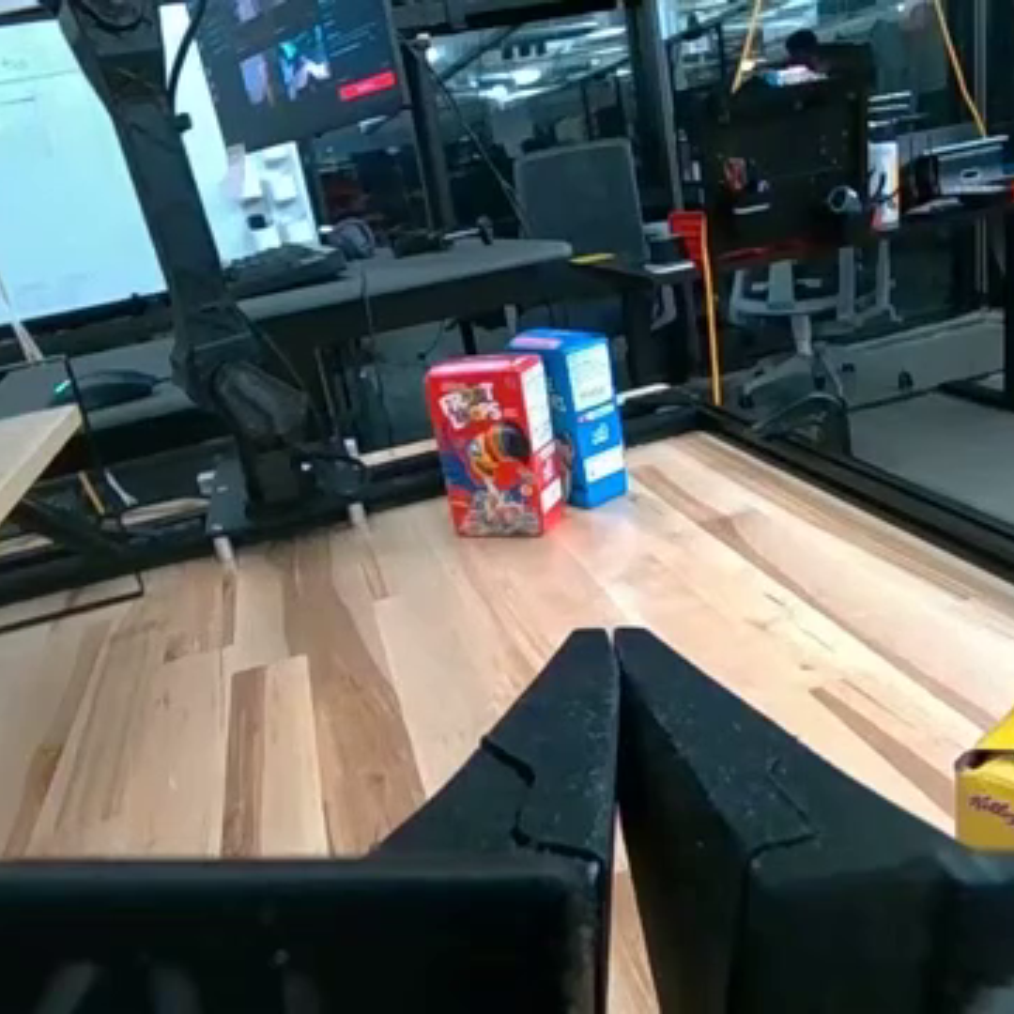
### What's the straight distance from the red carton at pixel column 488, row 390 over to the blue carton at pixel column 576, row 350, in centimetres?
~7.2 centimetres.

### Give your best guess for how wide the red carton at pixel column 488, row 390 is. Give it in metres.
~0.083 metres.

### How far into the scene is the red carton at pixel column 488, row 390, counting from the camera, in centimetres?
~62.8 centimetres.

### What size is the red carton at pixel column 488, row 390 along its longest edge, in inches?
~5.1 inches.

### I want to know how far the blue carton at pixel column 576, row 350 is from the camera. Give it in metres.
~0.652 metres.

